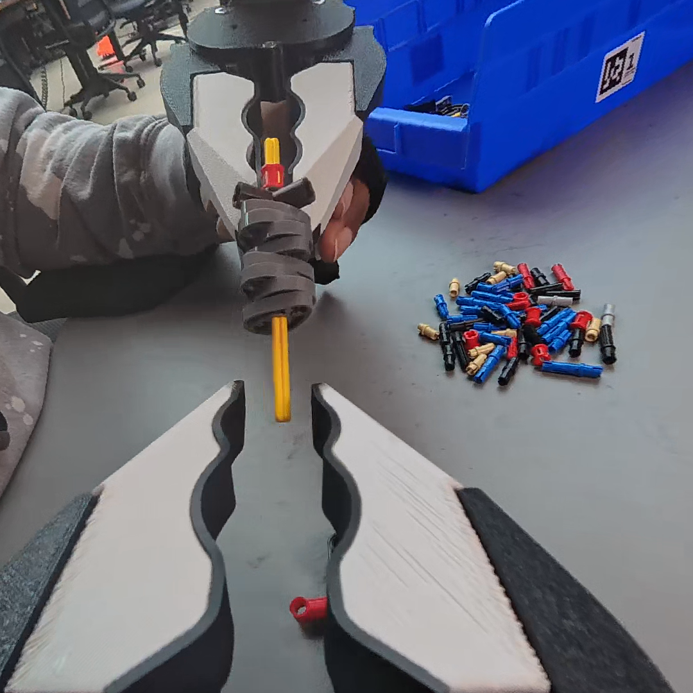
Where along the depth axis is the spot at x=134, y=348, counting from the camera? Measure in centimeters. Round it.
~35 centimeters
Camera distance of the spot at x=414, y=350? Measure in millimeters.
~287 millimeters
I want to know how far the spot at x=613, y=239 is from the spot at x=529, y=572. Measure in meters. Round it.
~0.29 meters
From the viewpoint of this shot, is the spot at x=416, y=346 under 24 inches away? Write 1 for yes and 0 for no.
1
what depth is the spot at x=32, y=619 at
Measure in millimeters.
~60 millimeters
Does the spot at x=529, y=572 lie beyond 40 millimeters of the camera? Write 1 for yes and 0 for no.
1
